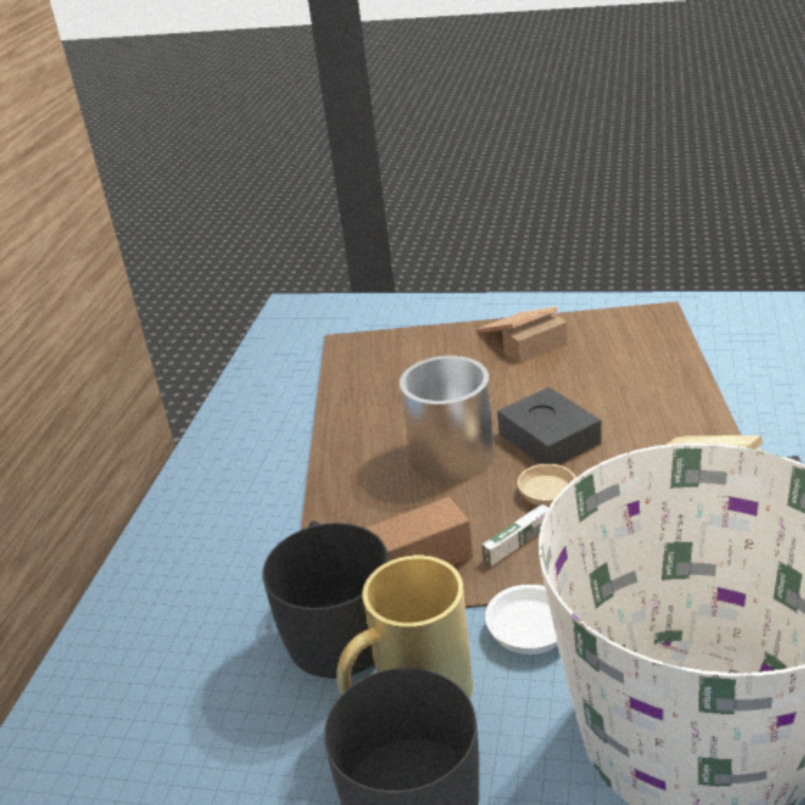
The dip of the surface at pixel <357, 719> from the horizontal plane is 88°.
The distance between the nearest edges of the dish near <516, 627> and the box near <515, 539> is 4.3 cm.
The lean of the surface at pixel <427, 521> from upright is 90°.
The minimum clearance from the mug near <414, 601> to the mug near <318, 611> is 0.4 cm.
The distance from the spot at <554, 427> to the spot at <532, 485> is 6.6 cm.
